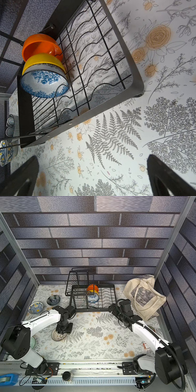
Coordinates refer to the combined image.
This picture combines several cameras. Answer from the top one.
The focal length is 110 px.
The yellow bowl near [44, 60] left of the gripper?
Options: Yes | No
Yes
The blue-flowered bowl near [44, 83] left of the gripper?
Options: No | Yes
Yes
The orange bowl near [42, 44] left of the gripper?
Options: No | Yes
Yes
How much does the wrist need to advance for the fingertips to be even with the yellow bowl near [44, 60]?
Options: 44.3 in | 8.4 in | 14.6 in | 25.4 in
8.4 in
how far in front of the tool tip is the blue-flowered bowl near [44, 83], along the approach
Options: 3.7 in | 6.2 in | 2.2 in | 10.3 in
10.3 in
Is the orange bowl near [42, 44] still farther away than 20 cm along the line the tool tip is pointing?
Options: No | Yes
Yes
